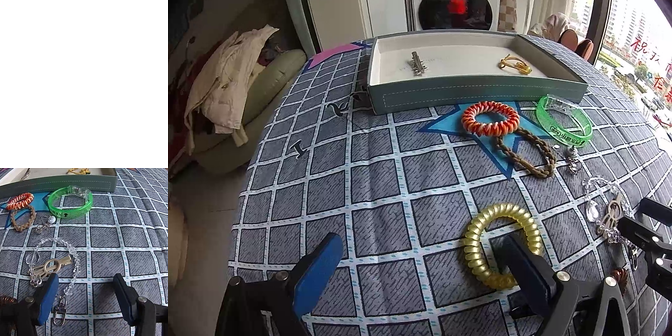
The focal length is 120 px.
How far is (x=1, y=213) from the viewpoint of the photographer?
0.185m

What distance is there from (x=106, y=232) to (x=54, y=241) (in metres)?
0.070

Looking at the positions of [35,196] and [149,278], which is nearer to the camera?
[149,278]

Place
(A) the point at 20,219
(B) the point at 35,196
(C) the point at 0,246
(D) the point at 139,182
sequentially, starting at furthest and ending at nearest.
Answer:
1. (D) the point at 139,182
2. (B) the point at 35,196
3. (A) the point at 20,219
4. (C) the point at 0,246

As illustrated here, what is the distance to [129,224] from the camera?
0.164m

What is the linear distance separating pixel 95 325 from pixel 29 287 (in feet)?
0.265

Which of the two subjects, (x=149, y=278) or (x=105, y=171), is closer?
(x=149, y=278)

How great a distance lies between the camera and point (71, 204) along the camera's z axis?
0.189 m

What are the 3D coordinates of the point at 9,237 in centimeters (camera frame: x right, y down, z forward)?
(-11.4, -2.1, 15.6)

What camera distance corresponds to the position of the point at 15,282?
0.123m

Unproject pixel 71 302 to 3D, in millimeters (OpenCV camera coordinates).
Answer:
(-13, 52, 115)

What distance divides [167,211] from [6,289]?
30.0cm

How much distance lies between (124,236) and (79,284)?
8.5 centimetres

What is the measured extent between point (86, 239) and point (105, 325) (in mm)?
105

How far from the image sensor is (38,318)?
0.063 m

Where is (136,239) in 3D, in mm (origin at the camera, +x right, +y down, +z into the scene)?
(72, -17, 152)

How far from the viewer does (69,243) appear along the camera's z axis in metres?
0.150

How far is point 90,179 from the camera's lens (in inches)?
7.32

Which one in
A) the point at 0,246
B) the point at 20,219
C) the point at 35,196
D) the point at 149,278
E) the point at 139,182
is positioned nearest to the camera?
the point at 149,278

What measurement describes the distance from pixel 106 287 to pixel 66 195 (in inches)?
6.82

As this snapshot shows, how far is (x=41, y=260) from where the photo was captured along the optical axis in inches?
5.41

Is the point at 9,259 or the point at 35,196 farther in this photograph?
the point at 35,196

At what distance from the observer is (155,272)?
0.128 m
